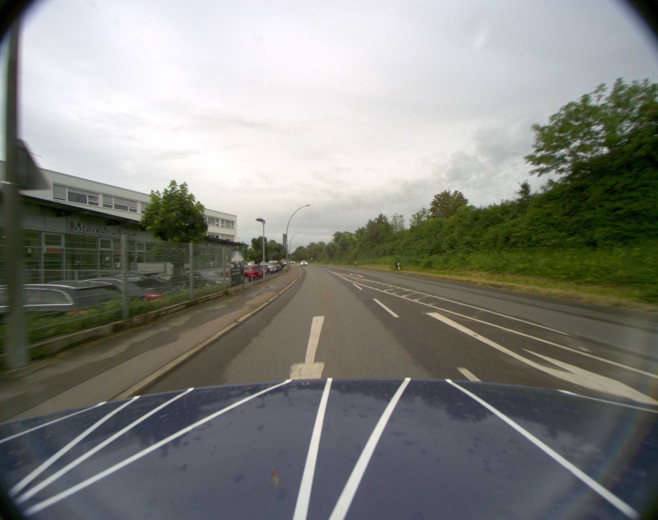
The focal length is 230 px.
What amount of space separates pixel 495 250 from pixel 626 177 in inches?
270

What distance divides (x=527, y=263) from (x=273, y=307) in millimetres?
12907

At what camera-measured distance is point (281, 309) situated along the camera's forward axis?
827 centimetres

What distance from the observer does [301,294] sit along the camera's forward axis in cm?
1171

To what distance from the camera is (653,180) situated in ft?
28.5

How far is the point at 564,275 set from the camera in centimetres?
985

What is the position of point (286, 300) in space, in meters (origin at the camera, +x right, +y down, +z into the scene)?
(-1.90, 1.67, 10.14)

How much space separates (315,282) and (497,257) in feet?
40.5

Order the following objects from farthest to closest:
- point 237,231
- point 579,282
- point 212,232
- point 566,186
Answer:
1. point 237,231
2. point 212,232
3. point 566,186
4. point 579,282

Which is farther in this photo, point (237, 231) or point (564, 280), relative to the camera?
point (237, 231)

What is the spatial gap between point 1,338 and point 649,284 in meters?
15.7

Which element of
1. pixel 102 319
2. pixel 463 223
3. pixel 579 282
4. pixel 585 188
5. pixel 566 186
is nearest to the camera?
pixel 102 319

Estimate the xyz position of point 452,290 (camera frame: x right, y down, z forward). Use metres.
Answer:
(6.38, 1.44, 12.08)

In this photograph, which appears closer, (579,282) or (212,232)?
(579,282)

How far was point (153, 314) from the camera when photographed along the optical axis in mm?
6074

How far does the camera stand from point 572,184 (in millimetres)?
11336

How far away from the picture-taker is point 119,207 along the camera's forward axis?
29.2 metres

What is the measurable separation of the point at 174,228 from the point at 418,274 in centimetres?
1864

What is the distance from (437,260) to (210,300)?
1926cm

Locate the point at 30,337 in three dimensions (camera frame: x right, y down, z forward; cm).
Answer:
(-481, 119, 370)

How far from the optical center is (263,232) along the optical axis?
61.2 ft

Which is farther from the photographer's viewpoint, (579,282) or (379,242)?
(379,242)

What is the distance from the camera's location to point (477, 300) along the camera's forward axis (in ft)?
29.6
